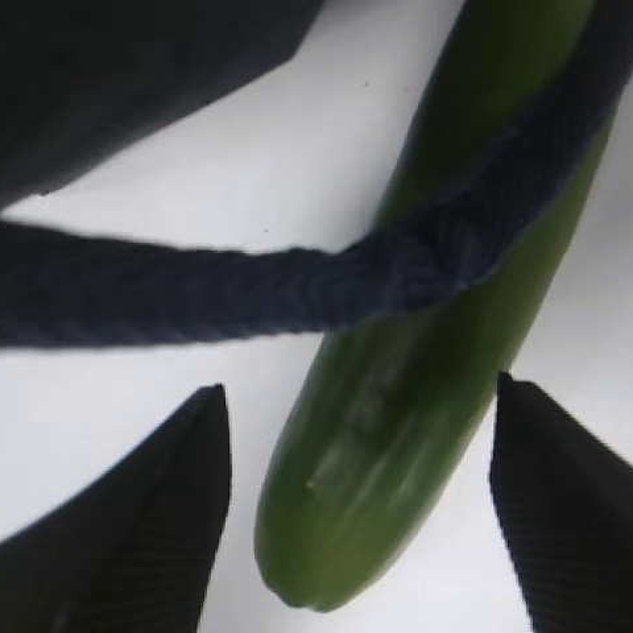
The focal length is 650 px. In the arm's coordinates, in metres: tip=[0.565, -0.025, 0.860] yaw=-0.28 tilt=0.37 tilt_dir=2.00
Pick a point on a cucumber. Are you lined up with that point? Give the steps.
Cucumber: at (452, 358)
Going straight down, the gripper lands at: (383, 395)
Offset right in the picture ≈ 0.015 m
Offset up in the picture ≈ 0.010 m
Picture right, in the arm's axes = (cos(yaw), sin(yaw)) = (cos(-0.28), sin(-0.28)) = (0.961, -0.276)
Picture up, in the arm's axes = (-sin(yaw), cos(yaw)) = (0.276, 0.961)
Move = offset right × picture right + offset up × picture up = 0.015 × (0.961, -0.276) + 0.010 × (0.276, 0.961) = (0.017, 0.005) m
Target = tip + move = (0.565, -0.025) + (0.017, 0.005) = (0.582, -0.020) m
Distance to move = √(0.017² + 0.005²) = 0.018 m
Lined up (within 0.02 m)? 0.018 < 0.02, so yes
